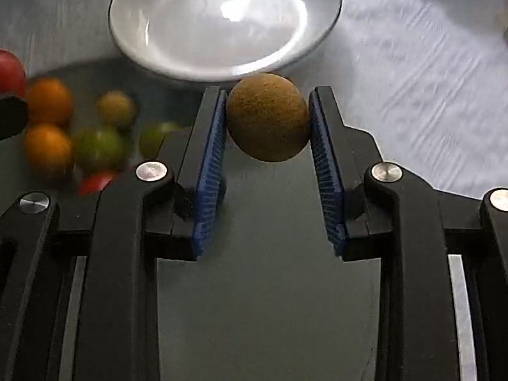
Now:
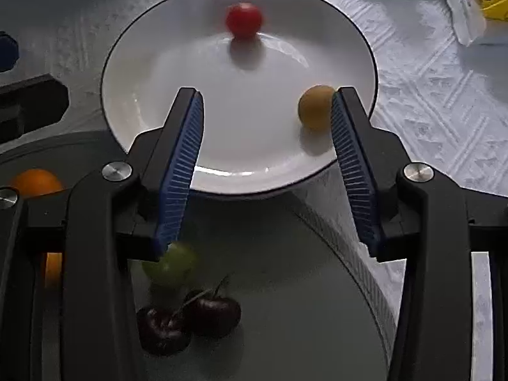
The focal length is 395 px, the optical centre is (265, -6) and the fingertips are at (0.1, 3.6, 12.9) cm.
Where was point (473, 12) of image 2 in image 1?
out of view
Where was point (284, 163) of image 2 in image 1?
[265, 57]
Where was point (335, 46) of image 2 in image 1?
out of view
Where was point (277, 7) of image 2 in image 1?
out of view
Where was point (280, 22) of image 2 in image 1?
out of view
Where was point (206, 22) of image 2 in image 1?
out of view
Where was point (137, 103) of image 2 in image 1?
[142, 29]
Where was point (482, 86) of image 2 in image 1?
[441, 13]
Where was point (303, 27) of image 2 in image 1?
out of view
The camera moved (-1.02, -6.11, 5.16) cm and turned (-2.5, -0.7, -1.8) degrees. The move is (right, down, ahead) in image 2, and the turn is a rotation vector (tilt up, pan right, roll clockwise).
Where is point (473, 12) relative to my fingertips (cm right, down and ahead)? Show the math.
In image 1: out of view, so can't triangulate
Estimated depth ≈ 28.9 cm
Right of the camera ≈ 16.9 cm
Down from the camera ≈ 1.5 cm
From the fingertips = (right, down, depth) - fingertips = (16.9, 1.5, 28.9) - (0.1, 3.6, 12.9) = (16.8, -2.1, 16.0) cm
Is that point where the fingertips would close? no
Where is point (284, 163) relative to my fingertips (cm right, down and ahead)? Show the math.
In image 1: (265, 57)
Lens distortion: too large to triangulate
Estimated depth ≈ 21.6 cm
Right of the camera ≈ 1.1 cm
Down from the camera ≈ 9.9 cm
From the fingertips = (right, down, depth) - fingertips = (1.1, 9.9, 21.6) - (0.1, 3.6, 12.9) = (1.0, 6.3, 8.7) cm
Is that point where the fingertips would close? no
